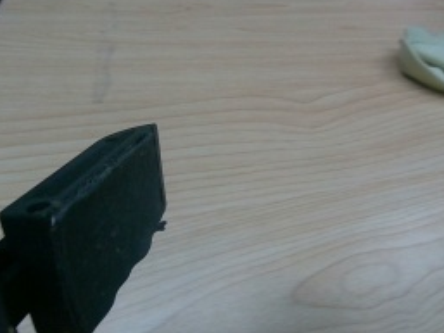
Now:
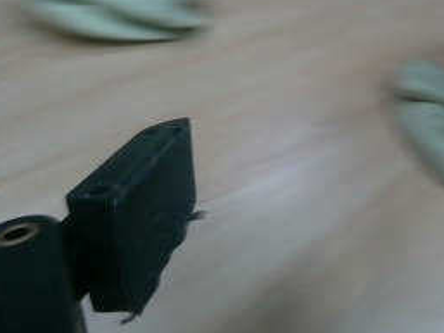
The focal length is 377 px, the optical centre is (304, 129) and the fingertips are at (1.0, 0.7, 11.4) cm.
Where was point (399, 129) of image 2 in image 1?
out of view
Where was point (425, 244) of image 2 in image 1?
out of view
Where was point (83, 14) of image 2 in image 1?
[435, 73]
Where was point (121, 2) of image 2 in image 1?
out of view
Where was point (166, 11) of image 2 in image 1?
out of view
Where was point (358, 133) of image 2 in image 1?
out of view
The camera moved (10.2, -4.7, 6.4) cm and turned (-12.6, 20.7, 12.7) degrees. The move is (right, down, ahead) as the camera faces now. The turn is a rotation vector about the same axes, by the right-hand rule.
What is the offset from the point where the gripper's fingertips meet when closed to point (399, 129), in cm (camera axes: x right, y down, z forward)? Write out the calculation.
Match in image 1: out of view, so can't triangulate
Depth by eye: about 20.9 cm
Right of the camera = (x - centre x) * depth / focal length = (399 - 304) * 20.9 / 377 = 5.3 cm
Down from the camera = (y - centre y) * depth / focal length = (129 - 129) * 20.9 / 377 = 0.0 cm
From the fingertips = (right, down, depth) - fingertips = (5.3, 0.0, 20.9) - (1.0, 0.7, 11.4) = (4.3, -0.7, 9.5) cm
Would the fingertips close on that exact spot? no
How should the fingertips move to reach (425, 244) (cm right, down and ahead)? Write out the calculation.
Match in image 1: out of view, so can't triangulate
Depth by eye: about 16.1 cm
Right of the camera = (x - centre x) * depth / focal length = (425 - 304) * 16.1 / 377 = 5.2 cm
Down from the camera = (y - centre y) * depth / focal length = (244 - 129) * 16.1 / 377 = 4.9 cm
From the fingertips = (right, down, depth) - fingertips = (5.2, 4.9, 16.1) - (1.0, 0.7, 11.4) = (4.2, 4.2, 4.7) cm
Would the fingertips close on that exact spot? no
